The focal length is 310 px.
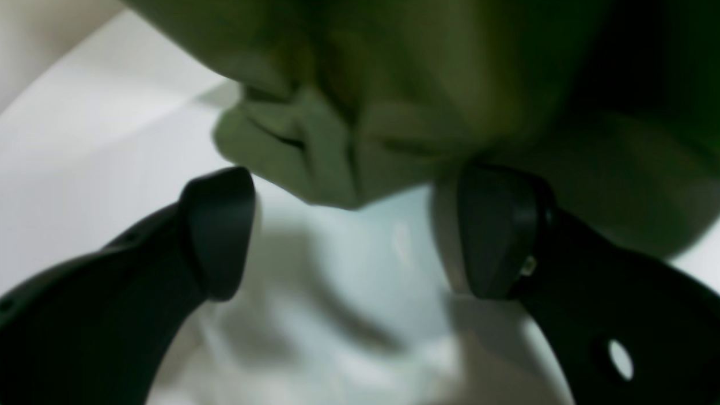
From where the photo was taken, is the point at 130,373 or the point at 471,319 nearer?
the point at 130,373

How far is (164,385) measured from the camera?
144 millimetres

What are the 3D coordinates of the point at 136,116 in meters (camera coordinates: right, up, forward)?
(-0.189, 0.072, 0.266)

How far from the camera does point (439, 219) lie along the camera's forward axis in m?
0.126

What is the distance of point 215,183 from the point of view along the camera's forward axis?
84 mm

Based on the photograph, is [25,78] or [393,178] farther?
[25,78]

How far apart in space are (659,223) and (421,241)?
0.072 m

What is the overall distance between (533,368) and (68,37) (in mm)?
521

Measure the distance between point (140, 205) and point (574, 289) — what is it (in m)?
0.242

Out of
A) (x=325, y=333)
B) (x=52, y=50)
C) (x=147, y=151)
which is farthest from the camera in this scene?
(x=52, y=50)

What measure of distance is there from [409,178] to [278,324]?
0.083 m

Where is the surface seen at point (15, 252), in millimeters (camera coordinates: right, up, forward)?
(-278, -40, 250)

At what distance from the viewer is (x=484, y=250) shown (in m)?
0.082

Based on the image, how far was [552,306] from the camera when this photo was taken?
7.2 cm

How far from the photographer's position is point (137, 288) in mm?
65

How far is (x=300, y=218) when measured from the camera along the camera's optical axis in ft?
0.481

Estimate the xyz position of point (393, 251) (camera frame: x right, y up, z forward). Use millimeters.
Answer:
(14, -20, 128)

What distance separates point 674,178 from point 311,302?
0.432ft

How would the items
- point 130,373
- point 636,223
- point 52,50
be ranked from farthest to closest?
point 52,50, point 636,223, point 130,373

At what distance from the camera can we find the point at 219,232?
86 millimetres

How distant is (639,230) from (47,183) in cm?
40.6

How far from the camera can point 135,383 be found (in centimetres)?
6.4

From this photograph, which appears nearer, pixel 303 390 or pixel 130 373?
pixel 130 373
